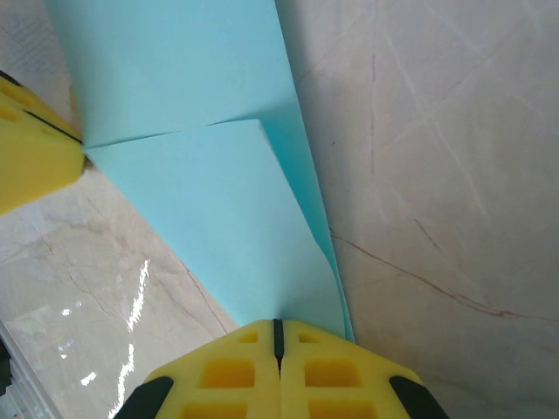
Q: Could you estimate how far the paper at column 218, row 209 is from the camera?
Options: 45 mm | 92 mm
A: 92 mm
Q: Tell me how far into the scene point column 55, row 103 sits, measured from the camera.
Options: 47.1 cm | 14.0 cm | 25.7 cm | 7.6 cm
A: 14.0 cm
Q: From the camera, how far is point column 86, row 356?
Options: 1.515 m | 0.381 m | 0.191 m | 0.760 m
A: 0.191 m
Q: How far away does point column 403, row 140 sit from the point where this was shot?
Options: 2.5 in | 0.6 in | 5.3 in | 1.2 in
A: 2.5 in
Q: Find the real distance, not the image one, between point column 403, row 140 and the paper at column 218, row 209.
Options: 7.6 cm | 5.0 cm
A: 5.0 cm
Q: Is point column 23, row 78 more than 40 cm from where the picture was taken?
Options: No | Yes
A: No
